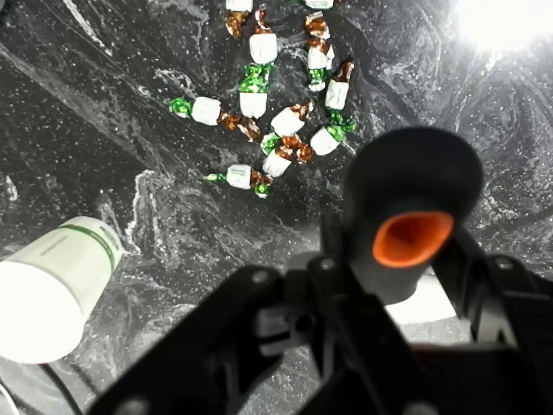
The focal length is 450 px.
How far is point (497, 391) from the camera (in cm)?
8.4
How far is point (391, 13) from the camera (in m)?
0.35
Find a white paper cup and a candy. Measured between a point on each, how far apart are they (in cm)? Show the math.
White paper cup: pixel (32, 295), depth ≈ 33.0 cm
Candy: pixel (263, 42), depth ≈ 34.8 cm
Gap across the image ≈ 25.2 cm
Depth gap = 34.8 - 33.0 = 1.8 cm
Distance = √(gap across the image² + depth gap²) = √(25.2² + 1.8²) = 25.3 cm
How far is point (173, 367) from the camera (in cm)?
8.8
